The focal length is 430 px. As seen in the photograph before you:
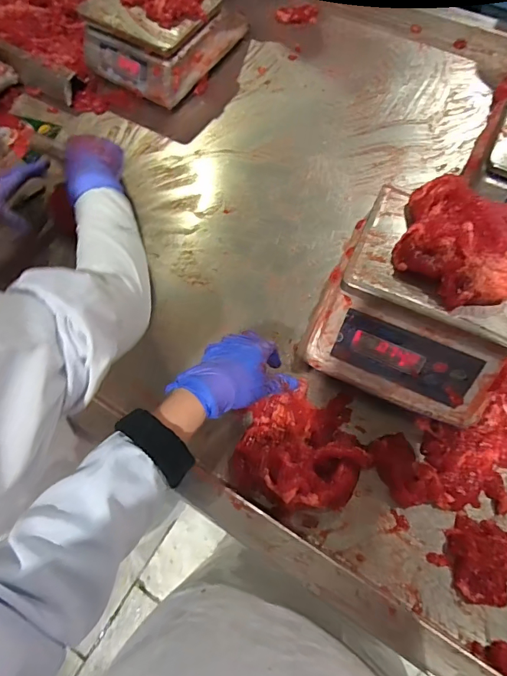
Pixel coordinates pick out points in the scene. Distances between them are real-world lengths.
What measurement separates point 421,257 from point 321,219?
0.905 feet

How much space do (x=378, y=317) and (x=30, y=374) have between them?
0.375 metres

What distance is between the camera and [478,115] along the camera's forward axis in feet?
2.544

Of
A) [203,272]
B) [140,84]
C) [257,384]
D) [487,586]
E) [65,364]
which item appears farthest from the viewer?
[140,84]

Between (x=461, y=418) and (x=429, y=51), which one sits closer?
(x=461, y=418)

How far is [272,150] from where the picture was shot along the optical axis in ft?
2.571

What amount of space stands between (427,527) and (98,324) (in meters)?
0.450

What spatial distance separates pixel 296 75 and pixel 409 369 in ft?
2.150

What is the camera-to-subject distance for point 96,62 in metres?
0.828

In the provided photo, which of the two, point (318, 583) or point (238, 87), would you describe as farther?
point (238, 87)

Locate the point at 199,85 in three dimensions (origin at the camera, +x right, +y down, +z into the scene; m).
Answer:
(-0.108, -0.502, 0.835)

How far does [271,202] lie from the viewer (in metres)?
0.741

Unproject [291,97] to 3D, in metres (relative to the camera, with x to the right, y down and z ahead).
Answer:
(0.075, -0.474, 0.827)

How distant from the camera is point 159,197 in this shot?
73.5 cm

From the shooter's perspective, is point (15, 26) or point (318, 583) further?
point (15, 26)

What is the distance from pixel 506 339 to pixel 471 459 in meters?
0.176

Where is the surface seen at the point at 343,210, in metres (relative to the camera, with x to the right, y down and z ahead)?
(0.152, -0.218, 0.724)

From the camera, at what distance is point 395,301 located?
0.493 meters

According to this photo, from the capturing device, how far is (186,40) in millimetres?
766

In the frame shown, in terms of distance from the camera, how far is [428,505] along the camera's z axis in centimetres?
53.5

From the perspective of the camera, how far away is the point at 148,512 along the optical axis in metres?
0.368

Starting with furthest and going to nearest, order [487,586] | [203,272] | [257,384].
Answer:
[203,272], [487,586], [257,384]

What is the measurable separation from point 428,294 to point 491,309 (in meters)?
0.073
